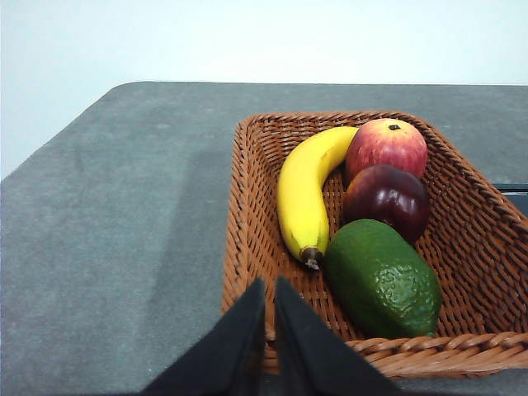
**Question:** Suppose a toss meant for the banana seen at [304, 194] hit the dark maroon fruit seen at [386, 200] instead. Did it go wide to the right or left of the target, as seen by the camera?
**Answer:** Right.

**Question:** If the photo is rotated 180 degrees, on which side of the banana seen at [304, 194] does the dark maroon fruit seen at [386, 200] appear, left or right?
**Answer:** Left.

